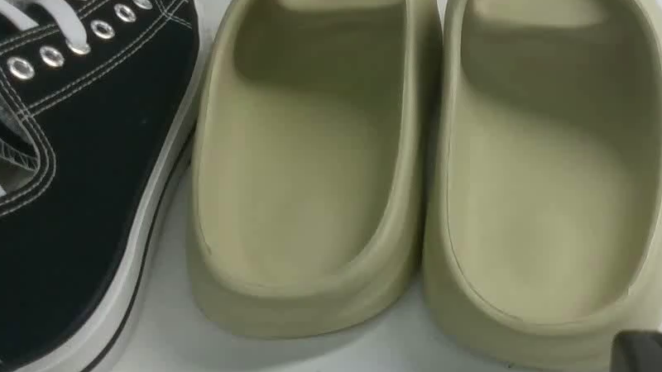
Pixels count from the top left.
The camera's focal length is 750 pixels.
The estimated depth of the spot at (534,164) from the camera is 340 mm.
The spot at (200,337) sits 354 mm from the camera.
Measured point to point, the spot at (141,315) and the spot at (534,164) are 198 mm apart.
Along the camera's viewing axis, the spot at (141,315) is 368 mm out.
